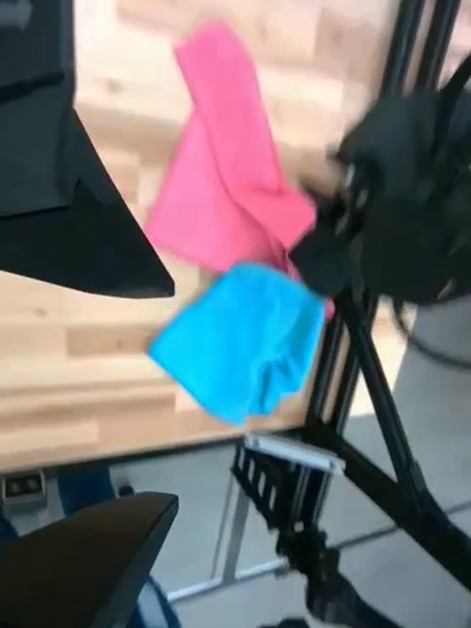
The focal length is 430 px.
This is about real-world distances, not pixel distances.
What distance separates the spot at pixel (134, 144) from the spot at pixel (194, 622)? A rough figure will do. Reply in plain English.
About 96 inches, straight-line.
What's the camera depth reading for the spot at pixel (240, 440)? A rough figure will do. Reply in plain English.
The camera is 25 inches from the spot at pixel (240, 440).
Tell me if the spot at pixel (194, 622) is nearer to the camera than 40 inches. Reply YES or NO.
NO
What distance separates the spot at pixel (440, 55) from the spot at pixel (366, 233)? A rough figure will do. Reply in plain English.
That's roughly 17 inches.
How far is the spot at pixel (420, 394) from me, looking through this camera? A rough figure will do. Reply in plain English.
I'd estimate 89 inches.
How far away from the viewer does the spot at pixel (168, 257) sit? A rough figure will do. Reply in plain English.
About 20 inches from the camera.
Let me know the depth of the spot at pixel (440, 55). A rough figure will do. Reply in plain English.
Looks like 22 inches.
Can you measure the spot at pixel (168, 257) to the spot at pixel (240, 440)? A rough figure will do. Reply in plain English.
Around 12 inches, point to point.
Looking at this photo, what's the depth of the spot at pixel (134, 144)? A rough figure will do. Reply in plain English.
Its depth is about 17 inches.
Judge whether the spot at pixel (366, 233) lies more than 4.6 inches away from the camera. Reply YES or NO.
YES
